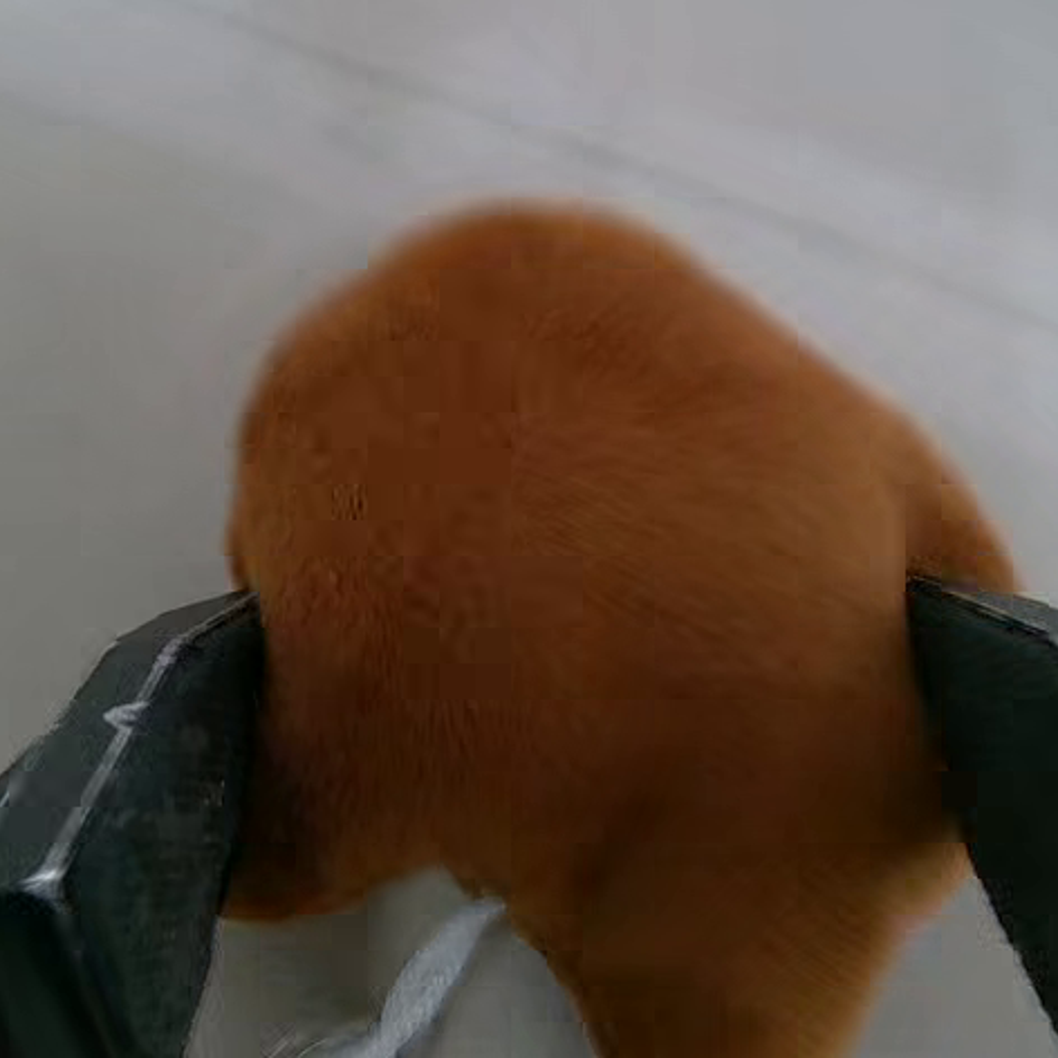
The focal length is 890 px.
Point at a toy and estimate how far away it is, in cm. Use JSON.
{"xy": [579, 633], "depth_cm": 8.3}
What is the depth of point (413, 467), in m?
0.089
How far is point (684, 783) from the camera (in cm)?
8.2
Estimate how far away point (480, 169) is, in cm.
17.1
